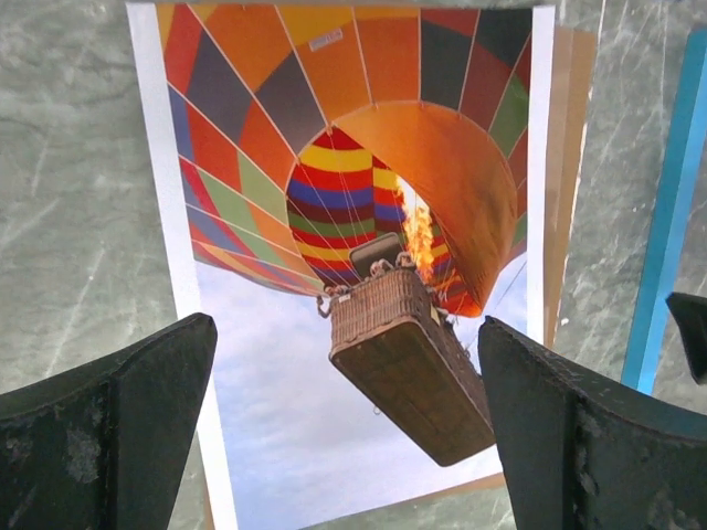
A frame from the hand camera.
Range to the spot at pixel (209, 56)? 306 mm, roughly.
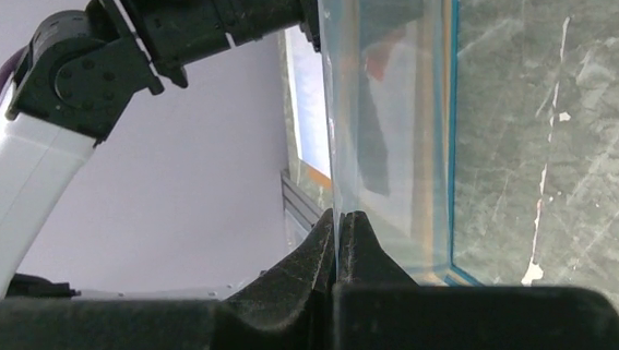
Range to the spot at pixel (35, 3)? 603 mm, roughly.
